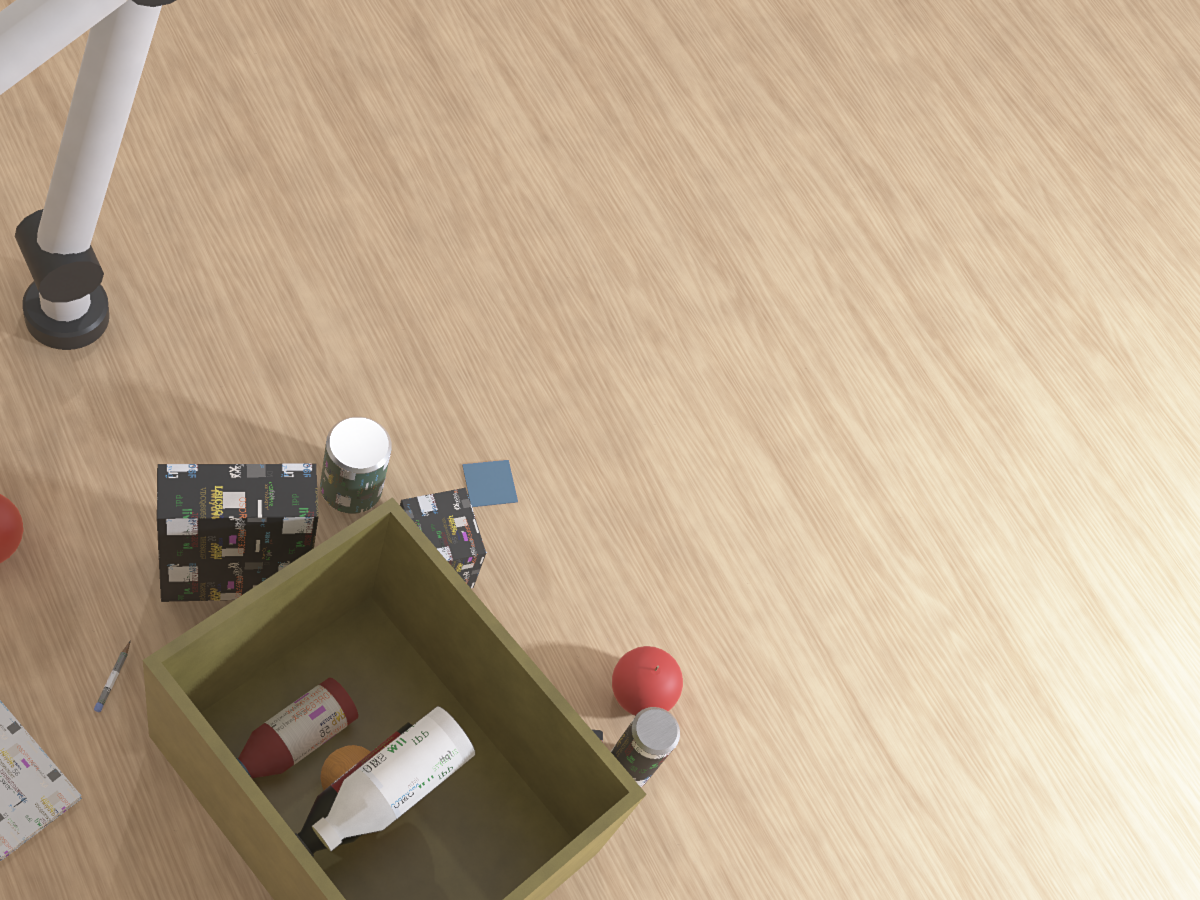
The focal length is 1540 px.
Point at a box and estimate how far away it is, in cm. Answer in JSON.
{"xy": [231, 526], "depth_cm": 157.5}
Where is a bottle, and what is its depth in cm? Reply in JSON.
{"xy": [298, 730], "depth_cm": 162.2}
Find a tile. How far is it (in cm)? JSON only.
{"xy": [490, 483], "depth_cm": 188.1}
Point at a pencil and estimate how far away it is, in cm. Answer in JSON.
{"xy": [112, 679], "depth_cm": 165.5}
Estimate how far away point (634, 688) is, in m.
1.722
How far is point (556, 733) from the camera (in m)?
1.562
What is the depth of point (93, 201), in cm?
166.2
